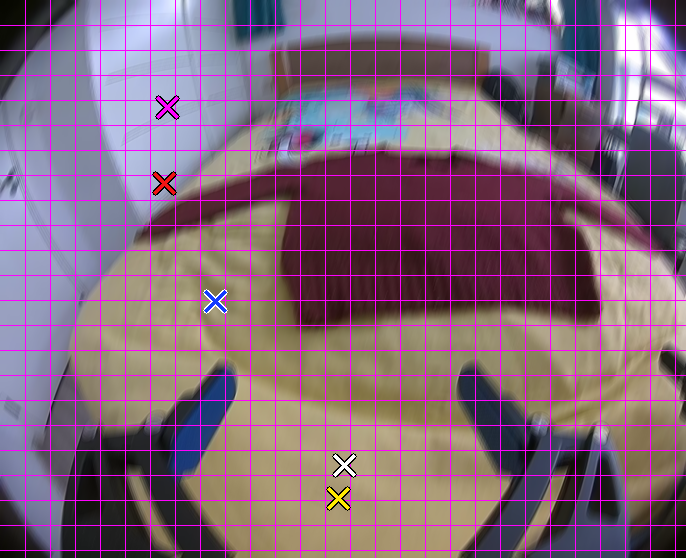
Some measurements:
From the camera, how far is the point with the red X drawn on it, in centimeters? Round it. 91 cm
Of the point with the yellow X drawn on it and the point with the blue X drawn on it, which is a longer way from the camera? the point with the blue X drawn on it
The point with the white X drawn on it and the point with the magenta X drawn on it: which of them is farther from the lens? the point with the magenta X drawn on it
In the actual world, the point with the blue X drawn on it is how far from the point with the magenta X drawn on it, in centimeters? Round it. 119 cm
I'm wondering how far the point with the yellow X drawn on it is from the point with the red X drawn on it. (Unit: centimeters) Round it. 127 cm
